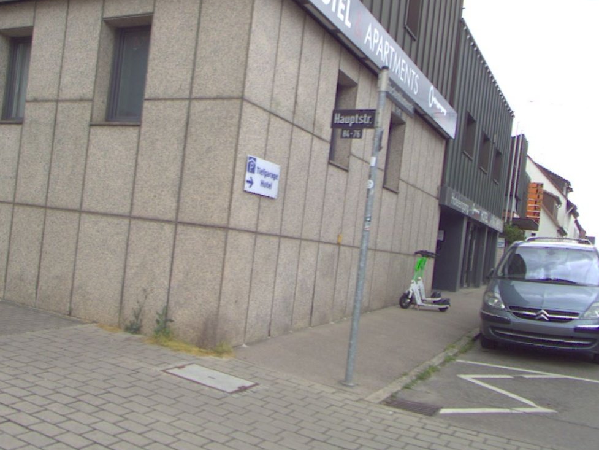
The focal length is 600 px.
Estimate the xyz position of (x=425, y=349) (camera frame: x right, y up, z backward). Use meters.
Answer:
(1.81, -1.75, -8.97)

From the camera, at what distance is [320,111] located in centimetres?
865

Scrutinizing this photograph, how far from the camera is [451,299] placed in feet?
52.4

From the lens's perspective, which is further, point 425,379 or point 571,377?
point 571,377

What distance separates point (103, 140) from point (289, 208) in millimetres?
2553

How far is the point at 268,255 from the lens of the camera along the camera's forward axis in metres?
7.55

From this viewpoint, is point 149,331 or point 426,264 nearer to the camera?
point 149,331

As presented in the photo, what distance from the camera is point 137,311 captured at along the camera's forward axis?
7199 mm

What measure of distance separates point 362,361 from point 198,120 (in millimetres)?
3440

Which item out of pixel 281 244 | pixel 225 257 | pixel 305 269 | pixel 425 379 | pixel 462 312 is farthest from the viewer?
pixel 462 312

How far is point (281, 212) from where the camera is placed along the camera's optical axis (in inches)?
308

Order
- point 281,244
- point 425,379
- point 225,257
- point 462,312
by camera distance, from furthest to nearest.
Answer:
point 462,312 → point 281,244 → point 425,379 → point 225,257

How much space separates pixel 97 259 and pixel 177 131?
194 cm

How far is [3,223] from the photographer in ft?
27.5

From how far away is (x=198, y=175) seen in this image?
22.8 ft

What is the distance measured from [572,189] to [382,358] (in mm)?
66829

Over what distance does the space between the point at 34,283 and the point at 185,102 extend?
3.28 m

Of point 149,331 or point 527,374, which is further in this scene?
point 527,374

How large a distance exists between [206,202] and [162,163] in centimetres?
79

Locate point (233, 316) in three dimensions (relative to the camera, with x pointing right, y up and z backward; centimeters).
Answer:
(-78, -103, -699)

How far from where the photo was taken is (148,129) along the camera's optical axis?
7.32 m

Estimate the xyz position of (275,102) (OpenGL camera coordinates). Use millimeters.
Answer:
(-306, 1436, -7477)

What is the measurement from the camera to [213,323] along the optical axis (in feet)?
22.1
